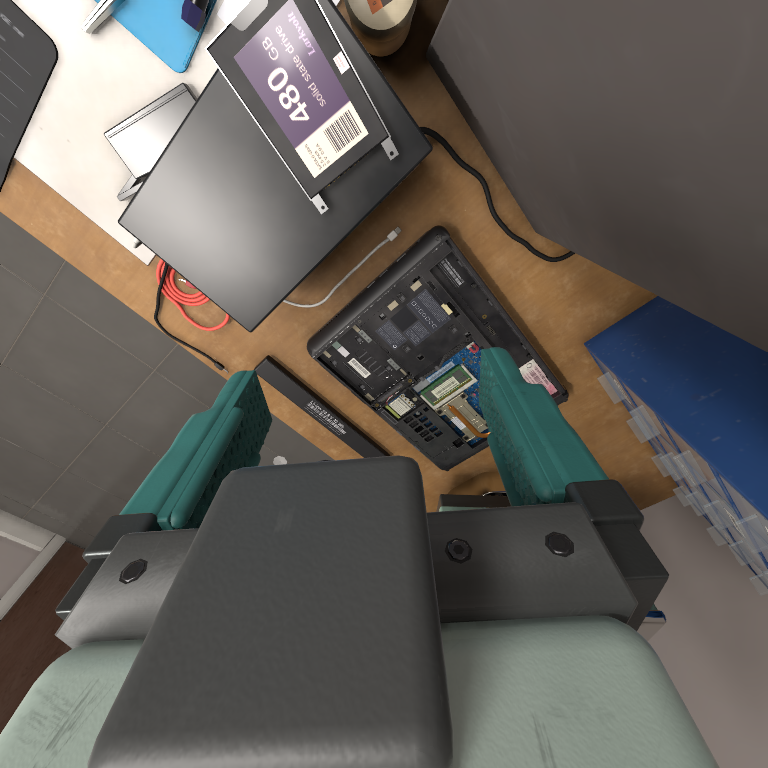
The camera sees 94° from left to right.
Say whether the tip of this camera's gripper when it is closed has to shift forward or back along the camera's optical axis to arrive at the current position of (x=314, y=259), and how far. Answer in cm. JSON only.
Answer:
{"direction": "forward", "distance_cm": 14.0}

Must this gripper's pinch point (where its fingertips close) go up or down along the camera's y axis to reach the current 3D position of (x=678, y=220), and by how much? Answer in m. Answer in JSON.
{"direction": "up", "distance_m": 0.073}

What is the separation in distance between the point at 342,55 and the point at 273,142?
0.223 ft

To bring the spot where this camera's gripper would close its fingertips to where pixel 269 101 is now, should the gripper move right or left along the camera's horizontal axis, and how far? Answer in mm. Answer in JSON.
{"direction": "left", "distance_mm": 70}

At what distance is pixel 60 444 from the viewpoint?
158.3cm

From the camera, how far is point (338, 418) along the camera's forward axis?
544mm

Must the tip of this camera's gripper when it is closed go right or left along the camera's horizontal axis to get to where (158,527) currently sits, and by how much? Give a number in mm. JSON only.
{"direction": "left", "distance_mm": 51}

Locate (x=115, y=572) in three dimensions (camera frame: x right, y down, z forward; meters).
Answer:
(-0.051, 0.036, 0.068)

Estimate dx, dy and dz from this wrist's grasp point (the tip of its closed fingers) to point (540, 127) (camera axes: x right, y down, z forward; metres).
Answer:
(0.100, -0.156, 0.058)

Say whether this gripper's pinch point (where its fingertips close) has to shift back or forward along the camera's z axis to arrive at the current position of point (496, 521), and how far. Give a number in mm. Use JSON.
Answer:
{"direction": "back", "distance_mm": 90}

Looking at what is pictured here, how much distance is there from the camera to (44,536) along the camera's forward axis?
1885mm

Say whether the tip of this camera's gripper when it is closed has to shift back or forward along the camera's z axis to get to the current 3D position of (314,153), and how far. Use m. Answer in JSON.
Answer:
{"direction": "forward", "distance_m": 0.094}

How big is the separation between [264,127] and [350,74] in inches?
2.60

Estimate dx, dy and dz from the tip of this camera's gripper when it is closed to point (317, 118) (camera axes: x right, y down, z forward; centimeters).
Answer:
(-3.9, -18.0, 8.4)

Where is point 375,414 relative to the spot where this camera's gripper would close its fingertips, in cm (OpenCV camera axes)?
(-0.7, 4.6, 40.0)

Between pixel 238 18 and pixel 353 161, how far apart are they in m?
0.098

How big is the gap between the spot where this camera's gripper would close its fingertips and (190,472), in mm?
78

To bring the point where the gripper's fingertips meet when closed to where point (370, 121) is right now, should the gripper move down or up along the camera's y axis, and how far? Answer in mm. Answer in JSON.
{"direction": "up", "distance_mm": 179}

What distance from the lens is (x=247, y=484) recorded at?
2.11 inches

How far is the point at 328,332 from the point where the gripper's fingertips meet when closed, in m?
0.312
